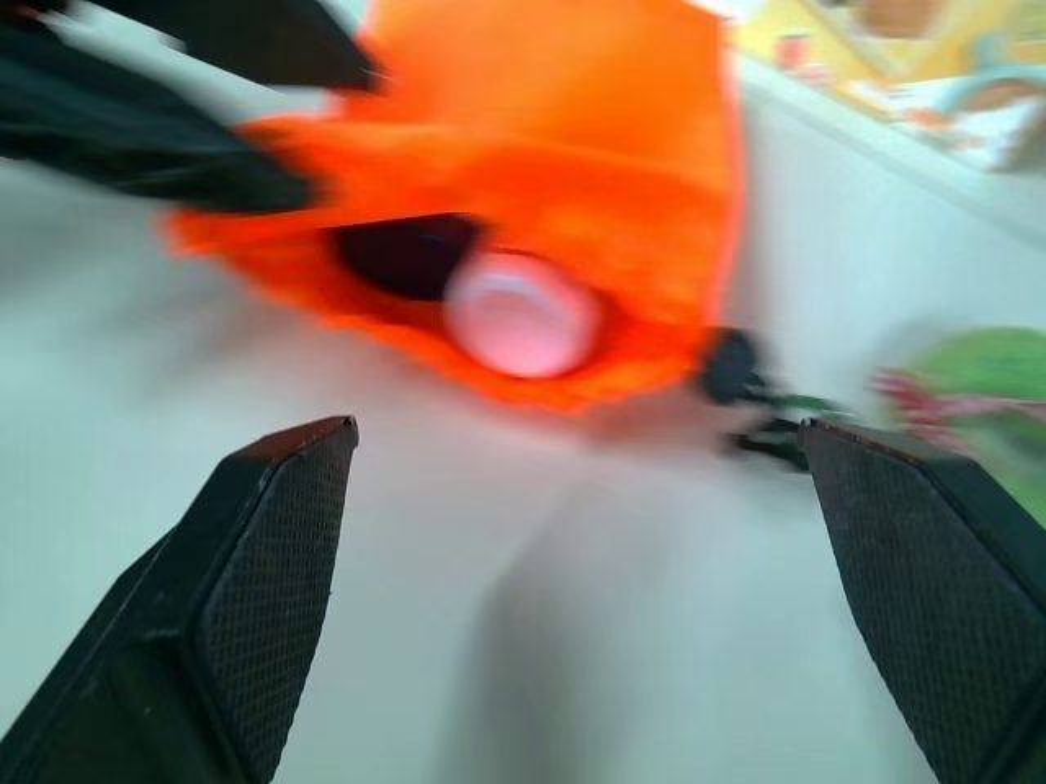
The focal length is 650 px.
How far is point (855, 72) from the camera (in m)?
0.284
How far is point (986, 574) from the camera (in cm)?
6.1
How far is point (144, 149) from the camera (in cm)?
11.8
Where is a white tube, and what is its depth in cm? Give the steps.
Location: (518, 312)
Edge pixels: (452, 283), (589, 352)
Apparent size = sqrt((589 - 452)^2 + (352 - 283)^2) = 153 px
Physical size ≈ 3.6 cm
Depth = focal length * physical size / apparent size = 650 * 3.6 / 153 = 15.3 cm
